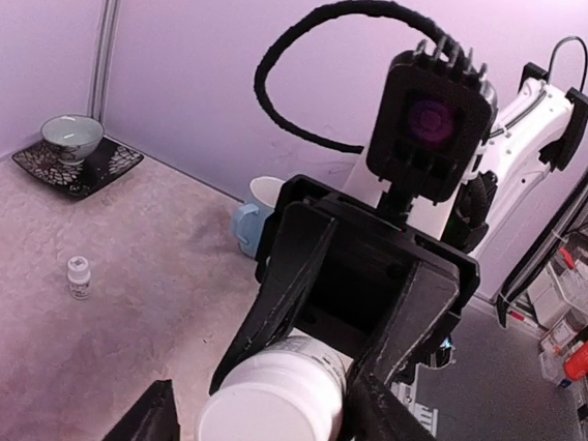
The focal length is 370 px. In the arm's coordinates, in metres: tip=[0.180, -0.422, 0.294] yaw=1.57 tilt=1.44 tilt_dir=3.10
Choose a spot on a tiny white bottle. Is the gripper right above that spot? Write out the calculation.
Tiny white bottle: pixel (79, 275)
Spot straight below the gripper: (265, 395)
Offset right in the image ≈ -0.152 m
Offset up in the image ≈ 0.238 m
Image right, in the arm's axes = (cos(yaw), sin(yaw)) = (cos(1.57), sin(1.57)) = (0.001, 1.000)
Image up, in the arm's axes = (-sin(yaw), cos(yaw)) = (-1.000, 0.001)
Move = offset right × image right + offset up × image up = -0.152 × (0.001, 1.000) + 0.238 × (-1.000, 0.001) = (-0.238, -0.152) m
New position = tip + move = (0.180, -0.422) + (-0.238, -0.152) = (-0.058, -0.574) m
Distance to move = √((-0.238)² + (-0.152)²) = 0.282 m
Lined up (within 0.02 m)? 0.282 ≥ 0.02, so no
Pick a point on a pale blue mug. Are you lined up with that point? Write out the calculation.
Pale blue mug: pixel (250, 218)
Spot straight below the gripper: (265, 395)
Offset right in the image ≈ 0.044 m (as if seen from straight overhead; perspective puts the point's pixel left of the landing spot)
Offset up in the image ≈ 0.372 m
Image right, in the arm's axes = (cos(yaw), sin(yaw)) = (cos(1.57), sin(1.57)) = (0.001, 1.000)
Image up, in the arm's axes = (-sin(yaw), cos(yaw)) = (-1.000, 0.001)
Move = offset right × image right + offset up × image up = 0.044 × (0.001, 1.000) + 0.372 × (-1.000, 0.001) = (-0.372, 0.044) m
New position = tip + move = (0.180, -0.422) + (-0.372, 0.044) = (-0.192, -0.378) m
Distance to move = √((-0.372)² + 0.044²) = 0.375 m
Lined up (within 0.02 m)? 0.375 ≥ 0.02, so no
